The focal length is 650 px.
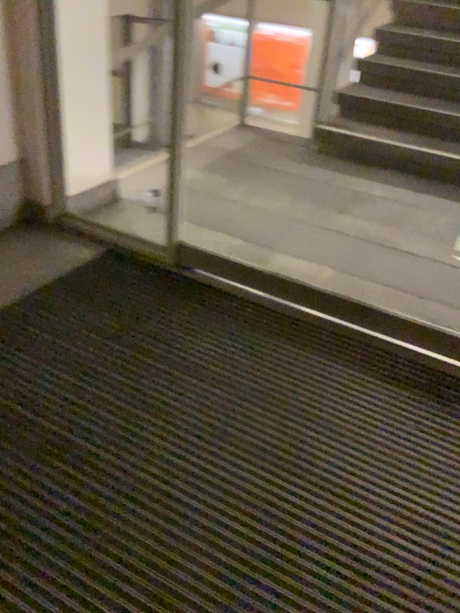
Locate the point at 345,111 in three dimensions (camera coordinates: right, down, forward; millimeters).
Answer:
(764, -1288, 4223)

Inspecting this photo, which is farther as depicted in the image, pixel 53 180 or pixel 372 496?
pixel 53 180

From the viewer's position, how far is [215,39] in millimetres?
4187

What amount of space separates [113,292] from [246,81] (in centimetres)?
237

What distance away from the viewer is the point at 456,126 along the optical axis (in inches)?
157

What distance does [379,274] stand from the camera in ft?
9.19

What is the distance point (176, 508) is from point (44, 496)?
342 millimetres

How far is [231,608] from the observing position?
1.47m

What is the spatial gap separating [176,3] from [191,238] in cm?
100

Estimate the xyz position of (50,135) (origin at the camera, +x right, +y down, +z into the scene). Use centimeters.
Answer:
(-78, -74, 276)

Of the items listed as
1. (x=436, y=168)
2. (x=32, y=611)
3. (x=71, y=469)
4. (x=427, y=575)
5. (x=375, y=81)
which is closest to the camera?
(x=32, y=611)

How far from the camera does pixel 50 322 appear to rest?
232cm

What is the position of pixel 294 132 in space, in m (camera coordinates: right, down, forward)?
(0.44, -1.18, 4.34)

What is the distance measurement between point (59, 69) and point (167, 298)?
108 cm

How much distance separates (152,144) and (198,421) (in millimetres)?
2710

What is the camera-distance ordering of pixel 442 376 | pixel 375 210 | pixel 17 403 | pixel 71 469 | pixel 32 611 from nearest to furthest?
pixel 32 611
pixel 71 469
pixel 17 403
pixel 442 376
pixel 375 210

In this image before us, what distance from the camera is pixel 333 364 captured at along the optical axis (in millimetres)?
2250

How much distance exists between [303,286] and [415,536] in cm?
110

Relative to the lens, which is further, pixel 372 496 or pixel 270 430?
pixel 270 430

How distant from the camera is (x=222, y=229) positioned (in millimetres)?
3075

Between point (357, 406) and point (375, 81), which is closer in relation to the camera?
point (357, 406)

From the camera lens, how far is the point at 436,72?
414 cm

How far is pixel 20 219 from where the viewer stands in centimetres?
294
